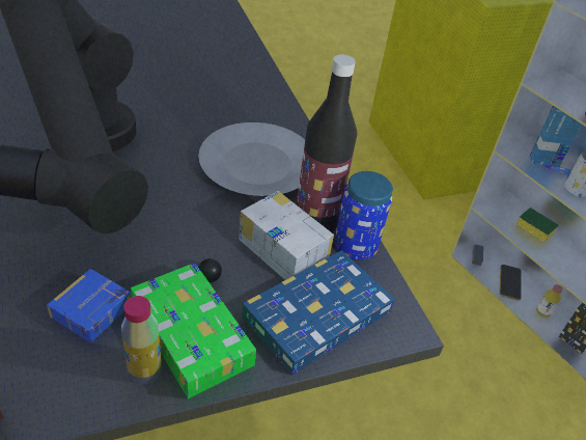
> Depth of the ball at (211, 269) from the viewer? Reply in plain English.
The camera is 90.1 centimeters from the ball at (211, 269).
> Is distance camera to the point at (79, 208) smaller than 37 centimeters?
No
> Which object, the box at (316, 310) or the plate at (253, 158), has more distance to the camera? Reply in plain English.
The plate lies farther out.
> Measure how far the plate at (253, 158) and the ball at (211, 269) are from each other. Reply in plain English.
I'd say 31.0 centimeters.
> Using depth, how far is the box at (316, 310) from the jar at (363, 214)? Reply in plain English.
It's about 16.1 centimeters.
